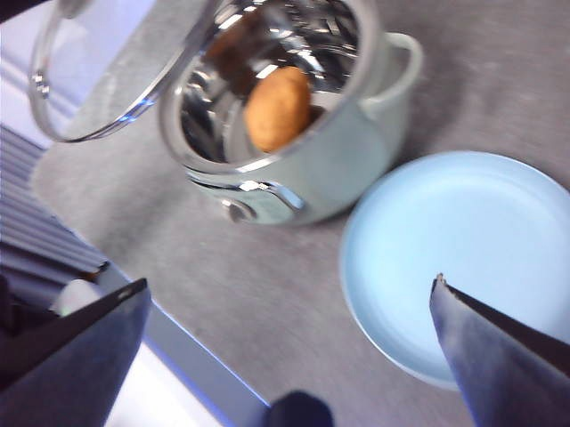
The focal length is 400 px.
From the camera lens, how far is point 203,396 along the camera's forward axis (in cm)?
43.4

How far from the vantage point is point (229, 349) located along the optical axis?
0.43 m

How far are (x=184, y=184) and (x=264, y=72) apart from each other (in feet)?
0.64

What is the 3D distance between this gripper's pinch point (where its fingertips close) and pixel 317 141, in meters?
0.21

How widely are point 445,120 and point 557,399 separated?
0.38 m

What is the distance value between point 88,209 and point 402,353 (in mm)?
530

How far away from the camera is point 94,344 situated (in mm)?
96

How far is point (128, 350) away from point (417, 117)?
40.0cm

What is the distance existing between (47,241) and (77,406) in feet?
5.24

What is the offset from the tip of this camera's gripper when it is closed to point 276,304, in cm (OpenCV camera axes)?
(-1.6, 7.2, 29.0)

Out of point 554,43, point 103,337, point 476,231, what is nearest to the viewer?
point 103,337

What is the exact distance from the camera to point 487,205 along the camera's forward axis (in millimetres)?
363

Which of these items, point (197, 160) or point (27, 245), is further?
point (27, 245)

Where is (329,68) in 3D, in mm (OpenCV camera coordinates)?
(42, -162, 452)

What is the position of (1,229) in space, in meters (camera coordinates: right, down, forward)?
(-0.955, 0.058, 1.322)

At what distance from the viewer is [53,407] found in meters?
0.08

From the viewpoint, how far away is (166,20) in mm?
768

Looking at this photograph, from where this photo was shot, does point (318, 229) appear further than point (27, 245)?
No

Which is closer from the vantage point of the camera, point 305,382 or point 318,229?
point 305,382

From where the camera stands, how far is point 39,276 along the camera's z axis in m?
1.46

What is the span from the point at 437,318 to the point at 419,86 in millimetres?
386

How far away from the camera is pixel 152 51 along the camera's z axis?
0.75 meters

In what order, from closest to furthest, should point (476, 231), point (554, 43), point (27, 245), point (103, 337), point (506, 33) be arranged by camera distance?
1. point (103, 337)
2. point (476, 231)
3. point (554, 43)
4. point (506, 33)
5. point (27, 245)

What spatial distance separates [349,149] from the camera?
0.34 metres

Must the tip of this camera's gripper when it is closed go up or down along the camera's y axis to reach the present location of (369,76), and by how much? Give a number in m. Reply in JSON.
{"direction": "up", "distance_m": 0.133}

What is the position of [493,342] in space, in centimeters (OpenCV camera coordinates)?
(4.9, 3.2, 9.8)

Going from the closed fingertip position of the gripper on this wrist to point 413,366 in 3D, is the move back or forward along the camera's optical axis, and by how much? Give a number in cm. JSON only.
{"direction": "forward", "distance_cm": 19.1}
